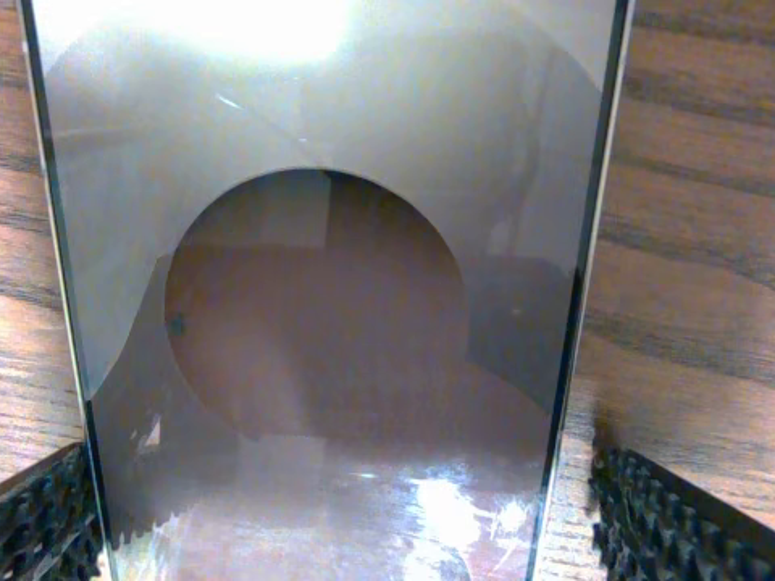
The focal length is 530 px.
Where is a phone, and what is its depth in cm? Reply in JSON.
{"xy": [323, 158], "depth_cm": 7.1}
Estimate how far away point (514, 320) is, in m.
0.079
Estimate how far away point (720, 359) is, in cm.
8.8
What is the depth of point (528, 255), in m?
0.075
